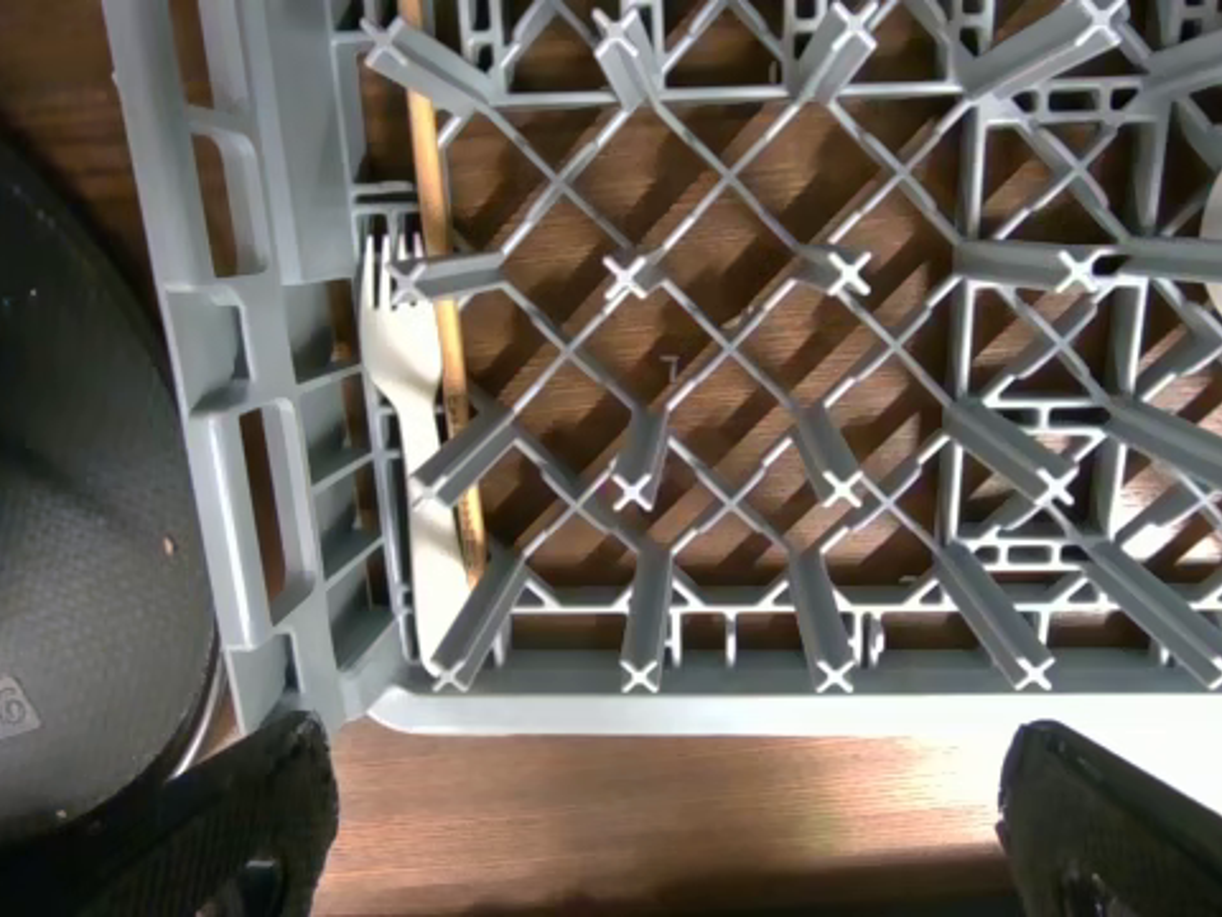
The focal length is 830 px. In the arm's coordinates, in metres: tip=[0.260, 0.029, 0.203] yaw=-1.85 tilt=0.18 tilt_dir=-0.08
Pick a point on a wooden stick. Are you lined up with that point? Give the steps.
Wooden stick: at (426, 128)
Going straight down, the gripper lands at: (694, 409)
Error right in the picture ≈ -0.085 m
Error up in the picture ≈ 0.092 m
Picture right, in the arm's axes = (cos(yaw), sin(yaw)) = (cos(-1.85), sin(-1.85)) = (-0.276, -0.961)
Picture up, in the arm's axes = (-sin(yaw), cos(yaw)) = (0.961, -0.276)
Move = error right × picture right + error up × picture up = -0.085 × (-0.276, -0.961) + 0.092 × (0.961, -0.276) = (0.112, 0.056) m
Goal = tip + move = (0.260, 0.029) + (0.112, 0.056) = (0.372, 0.085) m
Distance to move = √(0.112² + 0.056²) = 0.125 m
Lined up (within 0.02 m)? 0.125 ≥ 0.02, so no
